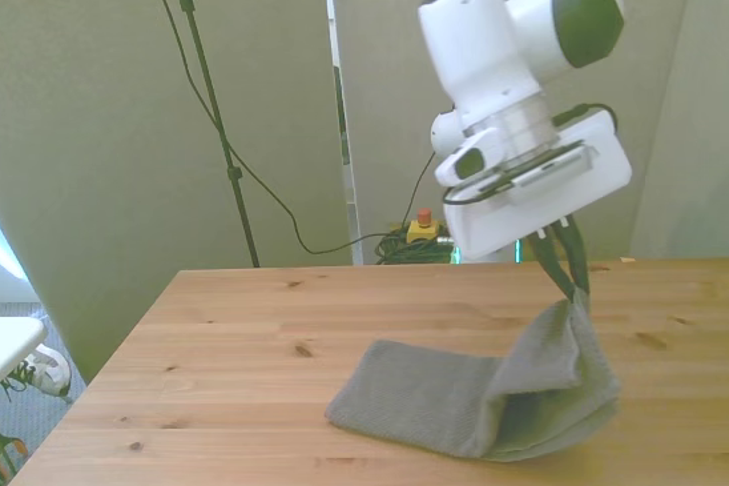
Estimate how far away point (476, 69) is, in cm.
48.7
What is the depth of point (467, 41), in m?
0.48
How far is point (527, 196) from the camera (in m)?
0.54
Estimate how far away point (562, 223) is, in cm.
55.8
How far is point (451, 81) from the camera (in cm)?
50.6
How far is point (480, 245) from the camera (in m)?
0.55
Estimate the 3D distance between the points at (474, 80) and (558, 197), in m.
0.14
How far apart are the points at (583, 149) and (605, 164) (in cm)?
2.8
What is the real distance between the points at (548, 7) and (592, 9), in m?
0.04
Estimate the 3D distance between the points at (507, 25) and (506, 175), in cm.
13.5
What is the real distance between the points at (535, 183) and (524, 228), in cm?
4.7
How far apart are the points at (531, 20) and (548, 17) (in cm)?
1.7
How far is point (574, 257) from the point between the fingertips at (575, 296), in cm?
4.7
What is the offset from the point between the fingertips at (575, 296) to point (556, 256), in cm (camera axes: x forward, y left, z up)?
-2.4, 2.7, 4.3
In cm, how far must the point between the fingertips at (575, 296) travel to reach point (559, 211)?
10.2
